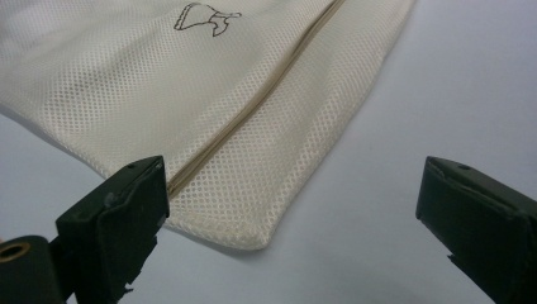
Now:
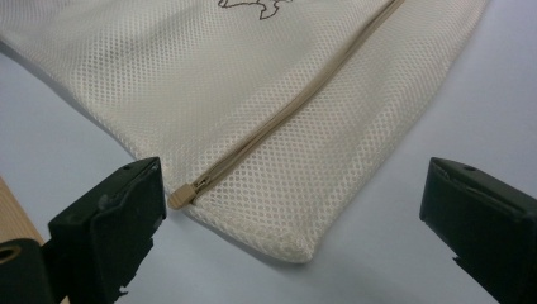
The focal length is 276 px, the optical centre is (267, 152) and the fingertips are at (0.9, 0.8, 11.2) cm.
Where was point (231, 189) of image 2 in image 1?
[193, 193]
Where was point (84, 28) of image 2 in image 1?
[48, 66]
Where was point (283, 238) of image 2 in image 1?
[238, 229]
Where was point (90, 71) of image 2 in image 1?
[57, 105]
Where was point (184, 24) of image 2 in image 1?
[143, 50]
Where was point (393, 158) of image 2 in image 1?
[338, 145]
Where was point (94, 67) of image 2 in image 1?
[60, 101]
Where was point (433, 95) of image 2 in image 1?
[371, 84]
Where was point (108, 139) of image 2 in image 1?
[79, 165]
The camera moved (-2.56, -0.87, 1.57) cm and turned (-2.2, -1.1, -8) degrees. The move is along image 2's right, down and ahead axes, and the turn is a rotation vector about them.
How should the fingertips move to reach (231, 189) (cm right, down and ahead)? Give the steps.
Match in image 1: (193, 193)
Lens distortion: small
Corrected for the turn = (193, 193) rotated by (2.2, 1.1, 8) degrees = (195, 172)
Disparity in x = 195 − 231 = -36 px
Pixels from centre = 195 − 267 = -72 px
Depth = (focal length × move right − pixels from centre × move ahead) / disparity = (276 × (-2.56) − (-72) × 1.57) / (-36) = (-706.56 − (-113.04)) / (-36) = -593.52 / (-36) = 16.5 cm
Right of the camera = (x − centre x) × depth / focal length = (231 − 267) × 16.5 / 276 = -2.2 cm
Down from the camera = (y − centre y) × depth / focal length = (189 − 152) × 16.5 / 276 = 2.2 cm
From the fingertips = (right, down, depth) − fingertips = (-2.2, 2.2, 16.5) − (0.9, 0.8, 11.2) = (-3.1, 1.4, 5.3) cm
Would the fingertips close on that exact spot? no
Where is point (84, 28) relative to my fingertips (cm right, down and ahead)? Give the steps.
Match in image 1: (48, 66)
Lens distortion: small
Corrected for the turn = (48, 66) rotated by (2.2, 1.1, 8) degrees = (68, 26)
Disparity in x = 68 − 84 = -16 px
Pixels from centre = 68 − 267 = -199 px
Depth = (focal length × move right − pixels from centre × move ahead) / disparity = (276 × (-2.56) − (-199) × 1.57) / (-16) = (-706.56 − (-312.43)) / (-16) = -394.13 / (-16) = 24.6 cm
Right of the camera ≈ -16.5 cm
Down from the camera ≈ -11.3 cm
From the fingertips = (right, down, depth) − fingertips = (-16.5, -11.3, 24.6) − (0.9, 0.8, 11.2) = (-17.4, -12.1, 13.4) cm
Would the fingertips close on that exact spot? no
